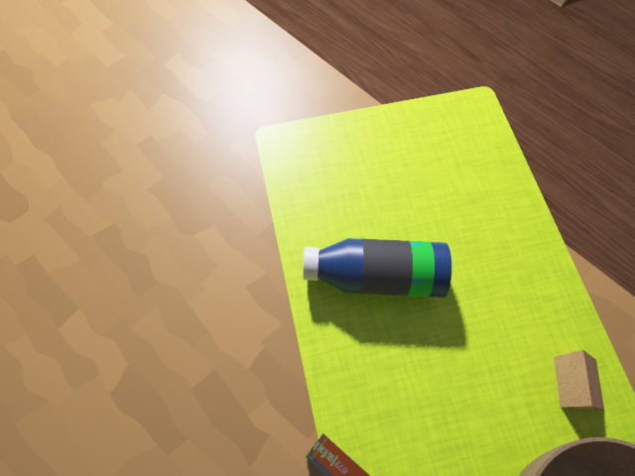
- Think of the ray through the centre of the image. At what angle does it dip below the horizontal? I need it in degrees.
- 68°.
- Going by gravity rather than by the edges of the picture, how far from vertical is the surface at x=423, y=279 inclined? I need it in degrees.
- 51°.
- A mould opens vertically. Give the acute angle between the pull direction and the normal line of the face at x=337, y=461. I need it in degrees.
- 0°.
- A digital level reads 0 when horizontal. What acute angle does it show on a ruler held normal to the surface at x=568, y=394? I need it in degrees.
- 0°.
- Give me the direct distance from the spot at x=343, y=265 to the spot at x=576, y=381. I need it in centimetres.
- 21.3 centimeters.
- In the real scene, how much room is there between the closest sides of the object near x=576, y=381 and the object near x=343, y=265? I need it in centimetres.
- 11.1 centimeters.
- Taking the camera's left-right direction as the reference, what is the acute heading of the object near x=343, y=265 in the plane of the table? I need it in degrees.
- 3°.
